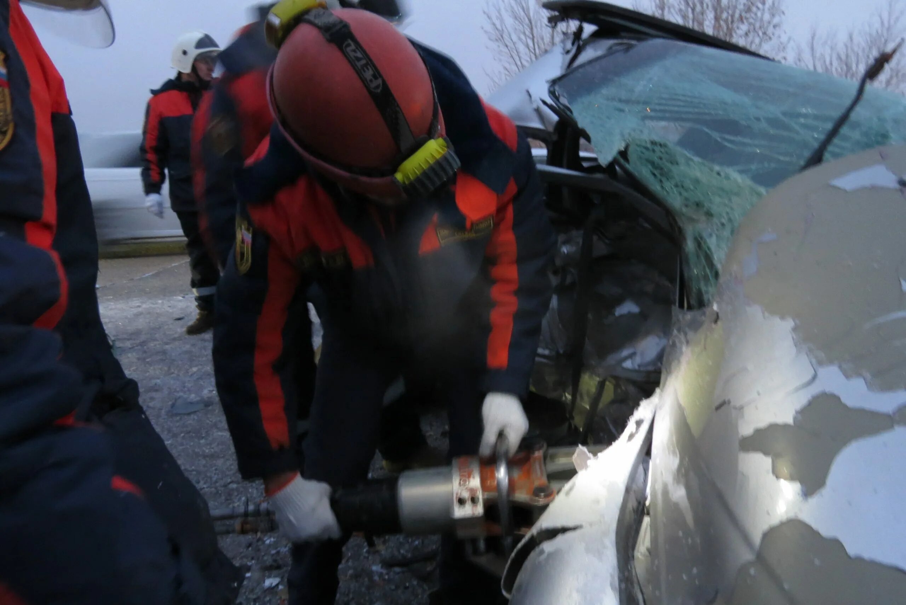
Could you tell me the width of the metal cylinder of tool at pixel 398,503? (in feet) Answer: 0.3 feet.
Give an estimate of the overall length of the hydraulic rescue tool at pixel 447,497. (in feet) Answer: 2.2 feet.
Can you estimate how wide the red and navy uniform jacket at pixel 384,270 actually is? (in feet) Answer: 2.2 feet.
